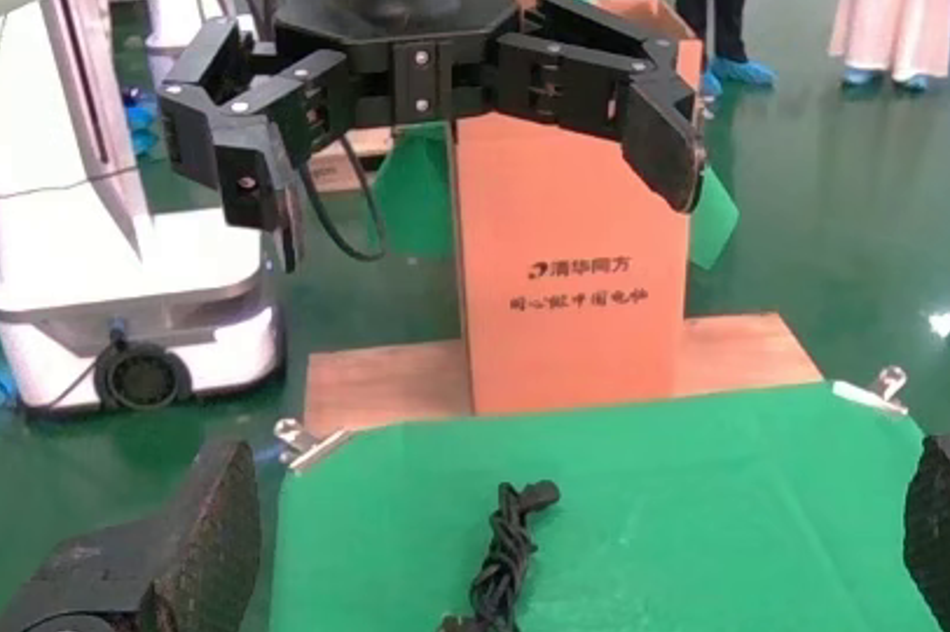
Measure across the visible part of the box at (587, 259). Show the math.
True size ≈ 41.8 cm
Endpoints: (460, 265), (686, 256)
Apparent size = √((686 - 460)² + (265 - 256)²) = 226 px
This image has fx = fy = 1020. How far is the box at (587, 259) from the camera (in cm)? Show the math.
Distance from the camera = focal length · true size / apparent size = 1020 · 41.8 / 226 = 188.7 cm
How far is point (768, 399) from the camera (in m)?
1.029
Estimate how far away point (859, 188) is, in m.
3.352
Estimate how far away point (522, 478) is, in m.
0.937
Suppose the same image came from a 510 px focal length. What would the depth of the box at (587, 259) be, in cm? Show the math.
Distance from the camera = focal length · true size / apparent size = 510 · 41.8 / 226 = 94.3 cm
